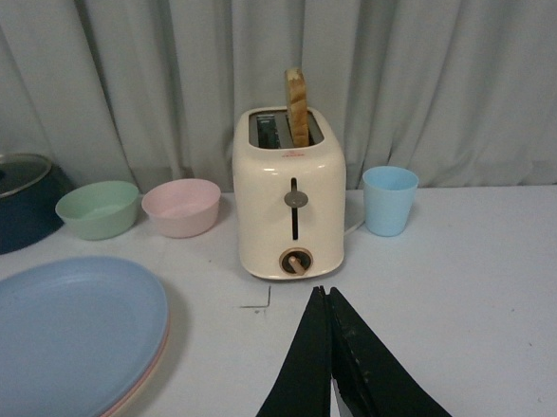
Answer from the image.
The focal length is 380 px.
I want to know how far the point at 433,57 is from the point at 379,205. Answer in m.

I'd say 0.220 m.

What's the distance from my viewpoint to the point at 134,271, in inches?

17.3 in from the camera.

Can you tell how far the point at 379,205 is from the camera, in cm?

Depth: 51.0 cm.

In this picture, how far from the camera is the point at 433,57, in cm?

It's roughly 52.0 cm from the lens.

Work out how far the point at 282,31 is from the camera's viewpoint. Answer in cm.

It's 50.2 cm away.

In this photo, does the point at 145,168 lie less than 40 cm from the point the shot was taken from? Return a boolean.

False

